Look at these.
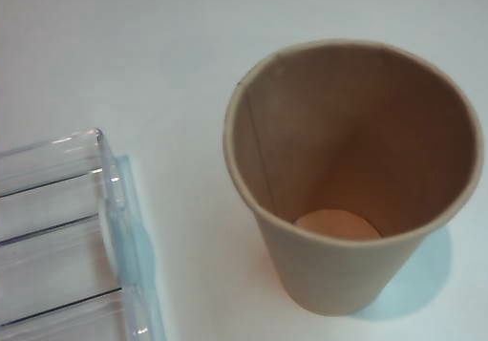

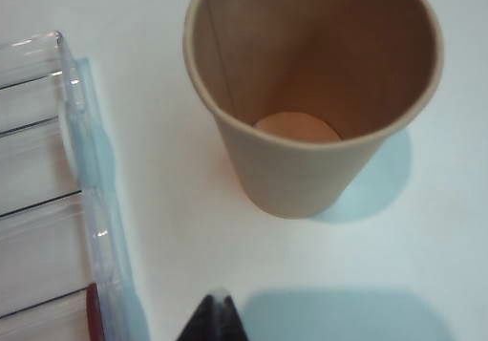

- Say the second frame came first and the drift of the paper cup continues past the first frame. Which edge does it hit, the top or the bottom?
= the bottom
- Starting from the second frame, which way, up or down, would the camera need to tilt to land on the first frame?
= up
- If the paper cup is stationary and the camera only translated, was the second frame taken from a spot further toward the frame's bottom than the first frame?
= yes
